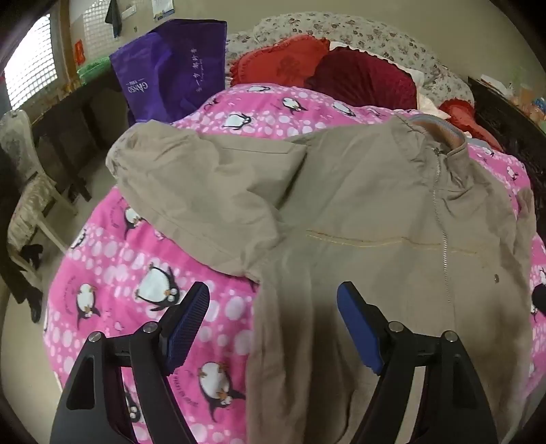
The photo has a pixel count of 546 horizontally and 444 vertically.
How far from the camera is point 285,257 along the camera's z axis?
0.183 m

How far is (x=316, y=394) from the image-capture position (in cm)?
12.4

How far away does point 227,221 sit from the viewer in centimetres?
20.8

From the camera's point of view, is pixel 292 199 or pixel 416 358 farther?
pixel 292 199

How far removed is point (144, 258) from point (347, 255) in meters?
0.223

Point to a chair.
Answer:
(24, 191)

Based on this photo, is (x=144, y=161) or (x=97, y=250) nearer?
(x=97, y=250)

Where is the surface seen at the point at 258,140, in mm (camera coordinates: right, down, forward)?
(-19, -121, 267)

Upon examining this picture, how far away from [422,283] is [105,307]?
0.350 metres

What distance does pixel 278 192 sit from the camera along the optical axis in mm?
220

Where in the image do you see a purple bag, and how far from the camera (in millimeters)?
(171, 68), 375 millimeters

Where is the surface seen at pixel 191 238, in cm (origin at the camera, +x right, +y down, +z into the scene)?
(-8.1, 0.9, 19.7)

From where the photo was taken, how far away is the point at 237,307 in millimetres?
189

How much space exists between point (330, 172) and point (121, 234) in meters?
0.284

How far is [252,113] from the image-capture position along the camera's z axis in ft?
1.035

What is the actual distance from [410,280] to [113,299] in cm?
32.3

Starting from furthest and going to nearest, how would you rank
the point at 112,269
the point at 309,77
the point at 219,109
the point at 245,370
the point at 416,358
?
the point at 309,77
the point at 219,109
the point at 112,269
the point at 245,370
the point at 416,358

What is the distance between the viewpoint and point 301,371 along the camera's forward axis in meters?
0.129

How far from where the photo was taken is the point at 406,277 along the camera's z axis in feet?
0.594
